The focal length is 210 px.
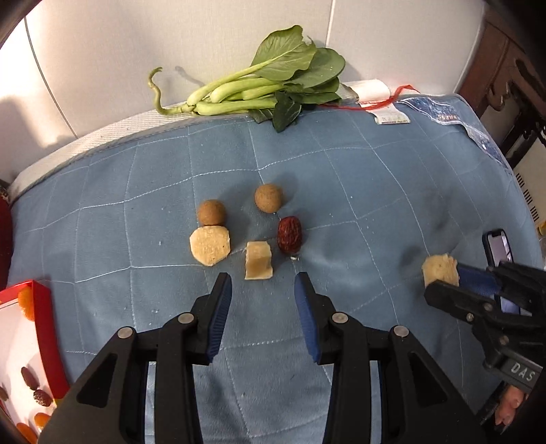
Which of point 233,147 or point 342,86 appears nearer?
point 233,147

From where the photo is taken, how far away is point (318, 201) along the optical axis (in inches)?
6.72

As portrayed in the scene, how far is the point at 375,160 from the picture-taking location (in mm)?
191

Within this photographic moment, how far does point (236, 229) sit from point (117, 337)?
11.5 cm

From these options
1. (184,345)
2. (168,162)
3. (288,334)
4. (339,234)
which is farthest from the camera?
(168,162)

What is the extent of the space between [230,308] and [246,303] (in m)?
0.01

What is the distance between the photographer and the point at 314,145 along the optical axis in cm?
19.8

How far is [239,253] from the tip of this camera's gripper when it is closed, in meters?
0.03

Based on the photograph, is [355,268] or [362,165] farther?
[362,165]

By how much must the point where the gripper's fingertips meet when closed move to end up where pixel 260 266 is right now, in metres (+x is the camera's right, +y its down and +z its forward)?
(-0.001, -0.007, 0.004)

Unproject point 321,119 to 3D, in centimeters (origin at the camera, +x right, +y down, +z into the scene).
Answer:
(7.0, -12.3, 21.8)

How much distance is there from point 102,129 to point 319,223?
30.4 cm

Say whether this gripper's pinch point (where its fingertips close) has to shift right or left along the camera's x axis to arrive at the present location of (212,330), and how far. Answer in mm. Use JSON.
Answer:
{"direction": "left", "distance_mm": 20}

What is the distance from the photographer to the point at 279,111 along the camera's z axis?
18.8 cm

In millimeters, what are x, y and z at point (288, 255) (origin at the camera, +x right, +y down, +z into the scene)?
(19, 23, 154)

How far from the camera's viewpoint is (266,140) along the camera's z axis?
202mm

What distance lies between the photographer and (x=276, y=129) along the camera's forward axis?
0.664ft

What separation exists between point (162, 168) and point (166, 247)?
8.3cm

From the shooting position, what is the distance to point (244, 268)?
0.15 meters

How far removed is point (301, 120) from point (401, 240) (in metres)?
0.17

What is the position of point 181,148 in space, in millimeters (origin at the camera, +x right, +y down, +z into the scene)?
(-83, -79, 196)

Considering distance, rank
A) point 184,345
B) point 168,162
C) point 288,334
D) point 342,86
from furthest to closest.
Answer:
point 342,86
point 168,162
point 288,334
point 184,345

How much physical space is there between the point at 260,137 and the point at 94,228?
189 millimetres

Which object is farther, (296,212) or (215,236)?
(296,212)

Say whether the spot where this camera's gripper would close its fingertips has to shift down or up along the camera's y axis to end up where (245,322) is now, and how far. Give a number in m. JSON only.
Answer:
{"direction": "down", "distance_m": 0.033}

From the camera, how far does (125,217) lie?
159 millimetres

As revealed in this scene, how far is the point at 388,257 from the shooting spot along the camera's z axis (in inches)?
5.87
